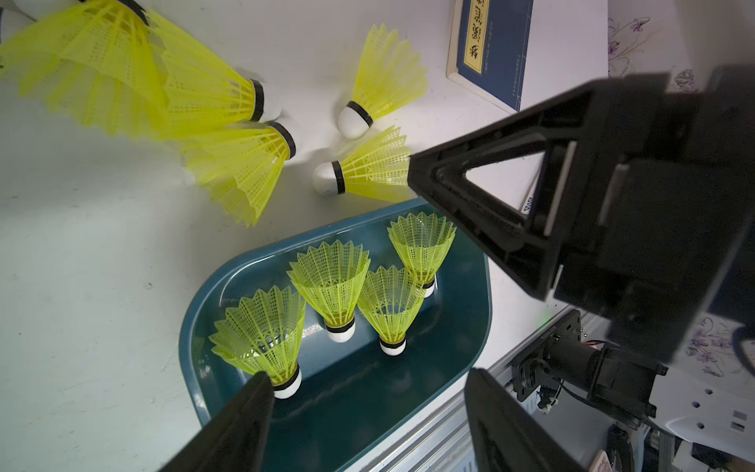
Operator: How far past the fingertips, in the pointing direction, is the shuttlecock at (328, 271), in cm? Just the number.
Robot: 10.1
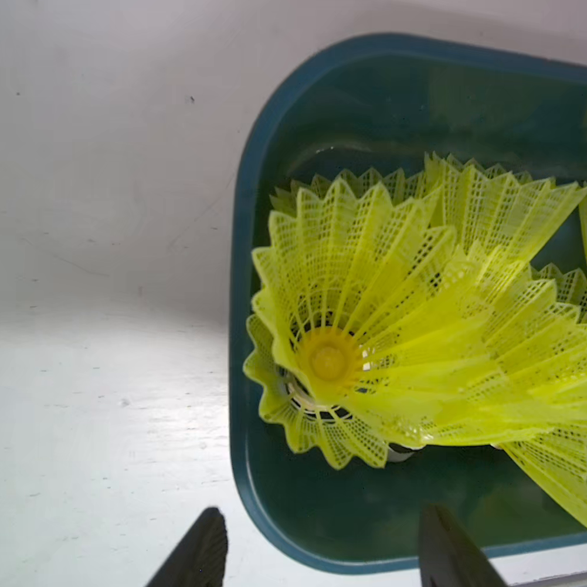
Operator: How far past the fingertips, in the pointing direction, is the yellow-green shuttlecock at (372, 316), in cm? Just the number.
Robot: 5.9
